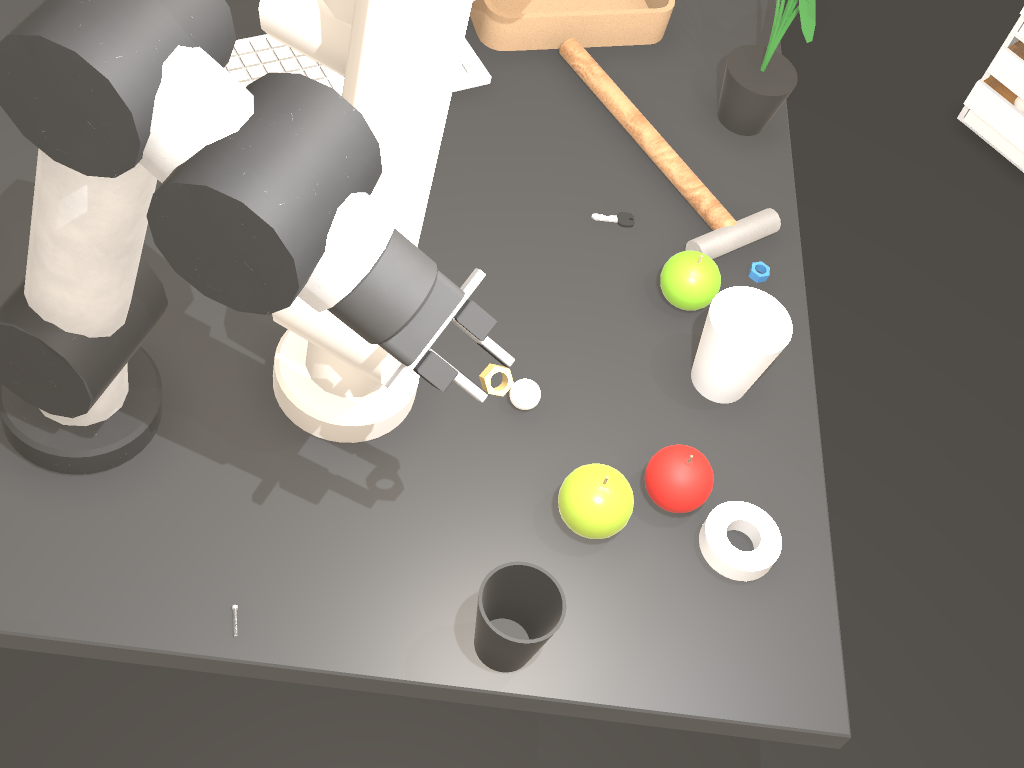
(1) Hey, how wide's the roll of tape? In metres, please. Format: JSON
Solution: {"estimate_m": 0.07}
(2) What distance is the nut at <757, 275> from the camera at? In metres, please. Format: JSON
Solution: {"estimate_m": 1.44}
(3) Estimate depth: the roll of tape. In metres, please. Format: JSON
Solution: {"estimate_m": 1.22}
